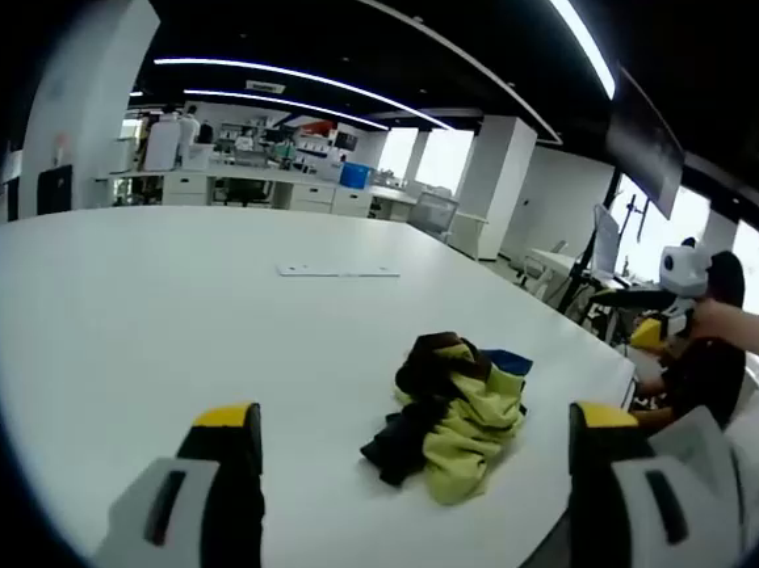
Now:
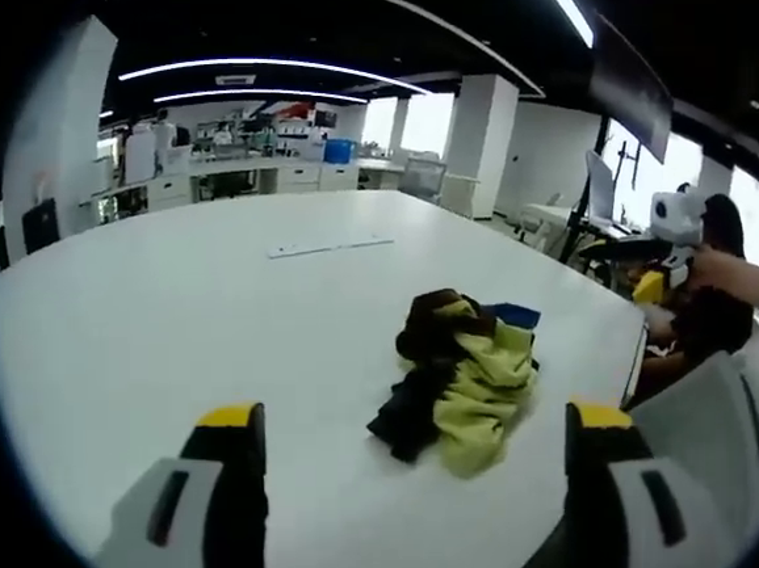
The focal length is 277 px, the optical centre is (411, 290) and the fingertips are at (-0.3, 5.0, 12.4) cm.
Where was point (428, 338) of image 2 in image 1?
[426, 376]
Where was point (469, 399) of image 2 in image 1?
[458, 435]
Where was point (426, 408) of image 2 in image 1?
[417, 439]
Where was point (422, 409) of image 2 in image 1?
[414, 440]
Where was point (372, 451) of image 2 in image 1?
[362, 473]
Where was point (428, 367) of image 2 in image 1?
[423, 402]
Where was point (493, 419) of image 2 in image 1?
[478, 455]
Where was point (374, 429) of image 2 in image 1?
[367, 453]
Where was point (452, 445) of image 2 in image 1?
[438, 475]
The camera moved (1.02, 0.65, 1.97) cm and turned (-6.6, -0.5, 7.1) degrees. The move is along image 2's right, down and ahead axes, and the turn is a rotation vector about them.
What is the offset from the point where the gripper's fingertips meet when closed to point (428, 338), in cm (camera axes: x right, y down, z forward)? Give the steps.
Same point in image 1: (426, 376)
Lens distortion: small
With the camera's turn undone = (426, 376) rotated by (6.6, 0.5, -7.1) degrees = (436, 340)
Parallax in x = 436 - 428 = 8 px, too small to triangulate
Depth ≈ 27.3 cm
Right of the camera = (x - centre x) × depth / focal length = (428 - 411) × 27.3 / 277 = 1.7 cm
Down from the camera = (y - centre y) × depth / focal length = (338 - 290) × 27.3 / 277 = 4.7 cm
From the fingertips = (right, down, depth) - fingertips = (1.7, 4.7, 27.3) - (-0.3, 5.0, 12.4) = (2.0, -0.3, 14.9) cm
Between the fingers? no
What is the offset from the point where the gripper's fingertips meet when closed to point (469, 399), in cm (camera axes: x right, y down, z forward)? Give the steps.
Same point in image 1: (458, 435)
Lens distortion: too large to triangulate
Depth ≈ 23.3 cm
Right of the camera ≈ 5.2 cm
Down from the camera ≈ 9.8 cm
From the fingertips = (right, down, depth) - fingertips = (5.2, 9.8, 23.3) - (-0.3, 5.0, 12.4) = (5.5, 4.8, 10.9) cm
Between the fingers? no
